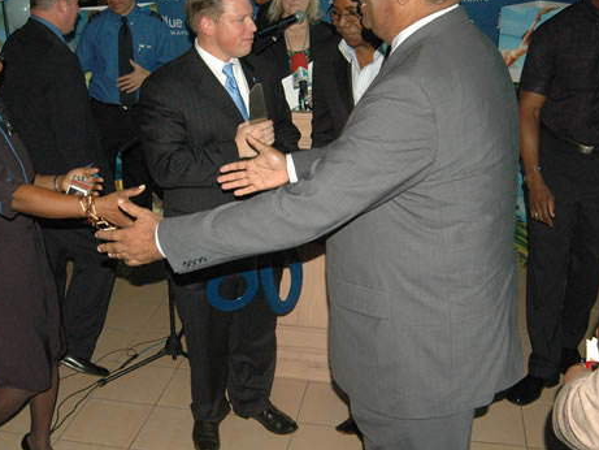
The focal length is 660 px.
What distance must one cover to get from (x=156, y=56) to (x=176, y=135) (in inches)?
104

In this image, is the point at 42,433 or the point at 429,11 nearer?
the point at 429,11

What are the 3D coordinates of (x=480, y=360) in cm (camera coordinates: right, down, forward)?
(50, 38, 188)

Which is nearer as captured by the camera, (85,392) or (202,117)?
(202,117)

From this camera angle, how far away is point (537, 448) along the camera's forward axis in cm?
305

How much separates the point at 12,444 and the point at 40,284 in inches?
41.4

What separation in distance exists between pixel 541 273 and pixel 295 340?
51.0 inches

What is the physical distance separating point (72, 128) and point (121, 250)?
1.63 meters

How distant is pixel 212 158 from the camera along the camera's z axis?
266 centimetres

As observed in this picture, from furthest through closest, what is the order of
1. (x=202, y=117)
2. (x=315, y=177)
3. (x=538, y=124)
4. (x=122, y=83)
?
(x=122, y=83) > (x=538, y=124) > (x=202, y=117) > (x=315, y=177)

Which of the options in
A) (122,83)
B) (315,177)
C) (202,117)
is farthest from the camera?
(122,83)

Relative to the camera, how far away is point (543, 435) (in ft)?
10.3

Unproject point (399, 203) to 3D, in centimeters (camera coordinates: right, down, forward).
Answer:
(26, -6, 171)

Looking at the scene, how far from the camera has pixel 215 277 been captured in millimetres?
2801

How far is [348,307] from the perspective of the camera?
188cm

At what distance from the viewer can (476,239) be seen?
5.74ft

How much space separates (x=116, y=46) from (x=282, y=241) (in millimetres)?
3706

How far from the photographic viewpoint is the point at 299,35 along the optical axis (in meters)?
4.21

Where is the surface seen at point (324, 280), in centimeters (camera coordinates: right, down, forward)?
(12, 28, 335)

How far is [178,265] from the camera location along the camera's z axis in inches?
74.2

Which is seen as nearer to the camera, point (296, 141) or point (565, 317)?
point (296, 141)

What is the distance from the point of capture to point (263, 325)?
10.1 ft

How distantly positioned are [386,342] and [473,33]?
2.83ft
